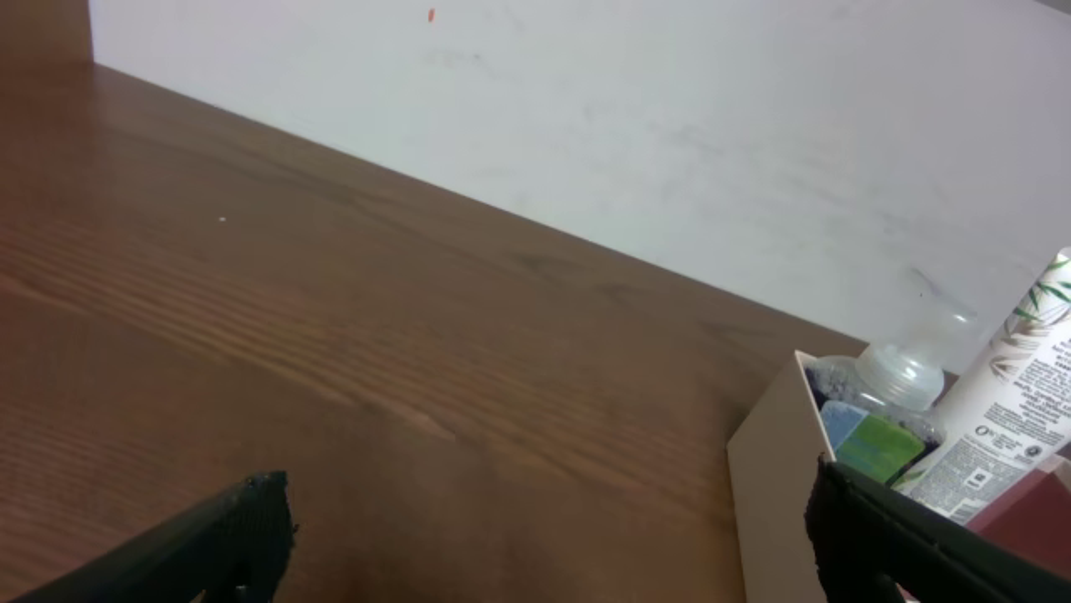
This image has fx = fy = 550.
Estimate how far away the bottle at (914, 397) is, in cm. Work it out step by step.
Physical size ~ 6.5 cm
Endpoints: (869, 345), (945, 433)
Size in the image = sqrt((945 - 869)**2 + (433 - 345)**2) = 116 px
Depth = focal length * physical size / size in the image = 550 * 6.5 / 116 = 30.8 cm
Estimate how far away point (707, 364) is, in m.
0.480
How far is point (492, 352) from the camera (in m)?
0.395
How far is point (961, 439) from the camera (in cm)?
30.8
